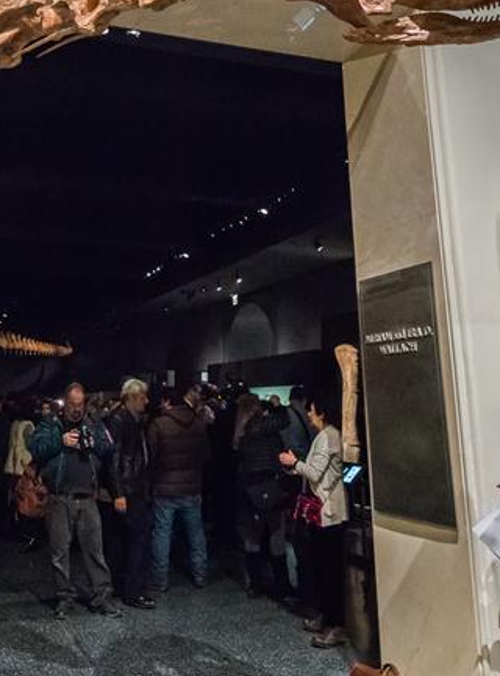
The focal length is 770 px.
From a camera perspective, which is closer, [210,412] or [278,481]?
[278,481]

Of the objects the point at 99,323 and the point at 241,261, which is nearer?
the point at 241,261

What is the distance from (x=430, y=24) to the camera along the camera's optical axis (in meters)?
2.64

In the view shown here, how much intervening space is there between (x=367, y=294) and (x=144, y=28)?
196cm

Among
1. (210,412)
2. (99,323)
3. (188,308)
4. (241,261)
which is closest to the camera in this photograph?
(210,412)

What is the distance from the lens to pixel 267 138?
8285mm

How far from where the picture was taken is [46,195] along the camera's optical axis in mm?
9354

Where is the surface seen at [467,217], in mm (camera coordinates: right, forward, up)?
(1072, 3909, 612)

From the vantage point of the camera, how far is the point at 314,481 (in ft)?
19.7

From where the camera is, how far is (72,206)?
34.6 ft

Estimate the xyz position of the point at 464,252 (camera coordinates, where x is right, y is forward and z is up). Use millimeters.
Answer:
(1042, 3890, 439)

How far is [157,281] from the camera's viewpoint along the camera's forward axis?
15.8m

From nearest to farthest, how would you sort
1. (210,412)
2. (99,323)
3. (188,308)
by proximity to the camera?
(210,412), (188,308), (99,323)

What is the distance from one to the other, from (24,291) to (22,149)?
10.2 meters

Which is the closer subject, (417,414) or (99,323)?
(417,414)

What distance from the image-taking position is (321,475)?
5959 mm

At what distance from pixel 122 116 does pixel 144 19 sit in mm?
3400

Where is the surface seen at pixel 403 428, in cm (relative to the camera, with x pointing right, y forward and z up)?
(78, 423, -44)

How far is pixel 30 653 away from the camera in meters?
5.21

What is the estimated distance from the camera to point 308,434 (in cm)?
790

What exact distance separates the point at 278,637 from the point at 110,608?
1354 mm

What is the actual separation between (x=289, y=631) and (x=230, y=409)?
402cm

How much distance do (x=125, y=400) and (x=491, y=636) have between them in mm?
4142
